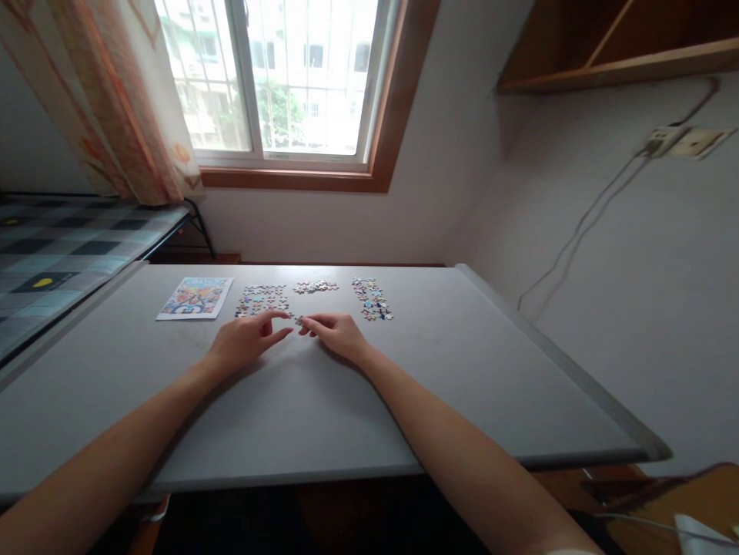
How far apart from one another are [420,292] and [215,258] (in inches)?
48.76

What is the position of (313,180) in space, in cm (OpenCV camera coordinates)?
(-26.6, -60.4, 112.1)

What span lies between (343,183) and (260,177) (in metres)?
0.391

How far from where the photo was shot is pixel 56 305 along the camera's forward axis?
1.449 ft

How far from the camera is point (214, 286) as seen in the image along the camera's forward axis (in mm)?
476

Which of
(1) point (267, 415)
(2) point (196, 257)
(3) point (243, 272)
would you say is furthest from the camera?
(2) point (196, 257)

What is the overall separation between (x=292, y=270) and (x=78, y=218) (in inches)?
38.68

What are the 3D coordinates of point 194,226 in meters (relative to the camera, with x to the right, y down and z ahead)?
(-0.826, -0.323, 1.029)

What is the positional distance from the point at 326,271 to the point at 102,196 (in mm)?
1195

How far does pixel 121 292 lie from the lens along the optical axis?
0.414 m

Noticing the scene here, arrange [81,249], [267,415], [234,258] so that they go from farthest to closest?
1. [234,258]
2. [81,249]
3. [267,415]

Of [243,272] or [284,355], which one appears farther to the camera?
[243,272]

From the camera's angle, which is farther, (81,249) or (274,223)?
(274,223)

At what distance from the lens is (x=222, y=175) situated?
1.004 meters

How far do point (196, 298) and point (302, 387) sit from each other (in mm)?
314

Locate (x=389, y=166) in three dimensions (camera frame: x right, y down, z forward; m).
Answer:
(0.081, -0.658, 1.129)

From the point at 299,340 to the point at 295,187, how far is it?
3.486 feet

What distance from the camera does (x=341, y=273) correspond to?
0.588 metres

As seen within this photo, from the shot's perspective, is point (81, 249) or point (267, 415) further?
point (81, 249)

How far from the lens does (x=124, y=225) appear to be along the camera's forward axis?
787 millimetres

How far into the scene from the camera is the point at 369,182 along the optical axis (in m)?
1.174

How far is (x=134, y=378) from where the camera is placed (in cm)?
29.0

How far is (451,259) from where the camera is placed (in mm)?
1440
